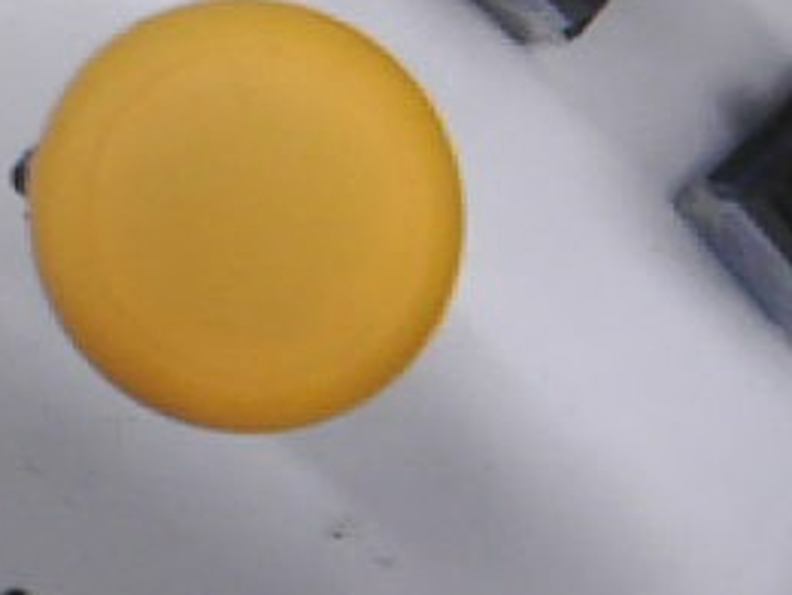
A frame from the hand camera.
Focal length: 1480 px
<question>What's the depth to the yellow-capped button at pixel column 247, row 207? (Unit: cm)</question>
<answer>12.9 cm</answer>
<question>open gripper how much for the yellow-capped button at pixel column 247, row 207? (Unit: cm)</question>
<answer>3.7 cm</answer>
